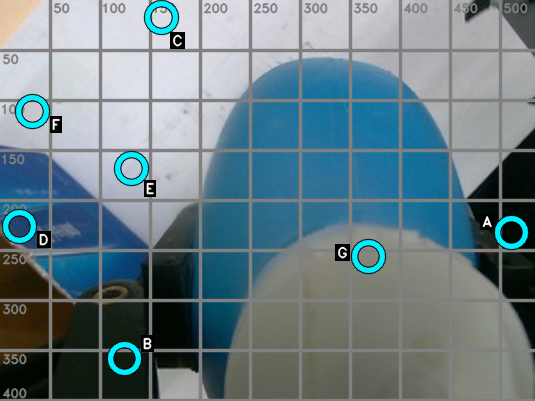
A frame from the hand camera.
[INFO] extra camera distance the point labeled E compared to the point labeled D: 137 millimetres
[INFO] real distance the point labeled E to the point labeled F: 135 millimetres
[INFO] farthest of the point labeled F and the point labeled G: the point labeled F
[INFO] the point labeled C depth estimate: 411 millimetres
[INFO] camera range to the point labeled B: 63 millimetres
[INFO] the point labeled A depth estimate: 503 millimetres
